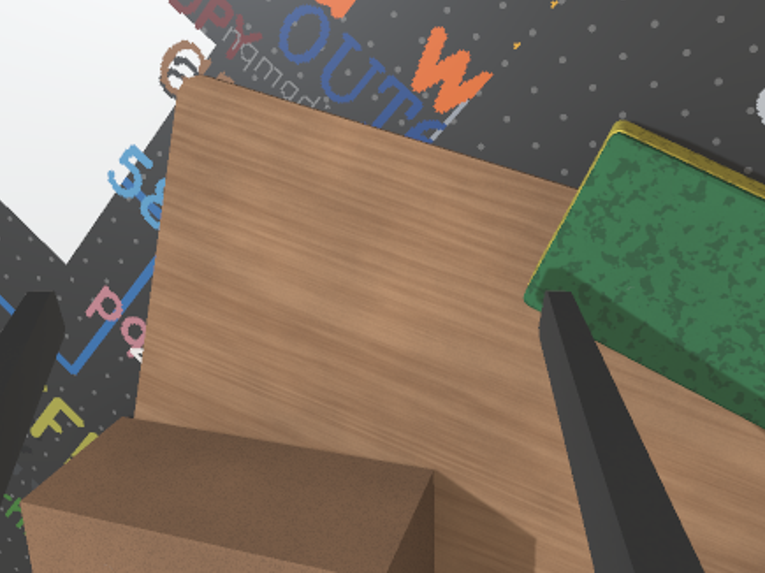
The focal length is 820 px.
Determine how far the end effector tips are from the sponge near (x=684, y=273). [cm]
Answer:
About 12.8 cm.
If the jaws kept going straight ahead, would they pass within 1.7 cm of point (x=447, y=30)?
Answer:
Nope
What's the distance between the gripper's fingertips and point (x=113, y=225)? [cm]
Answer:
My estimate: 19.6 cm.
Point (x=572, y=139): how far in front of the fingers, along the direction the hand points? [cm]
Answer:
11.0 cm along the approach axis.
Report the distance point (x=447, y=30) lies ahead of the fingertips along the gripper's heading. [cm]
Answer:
Estimated 13.4 cm.
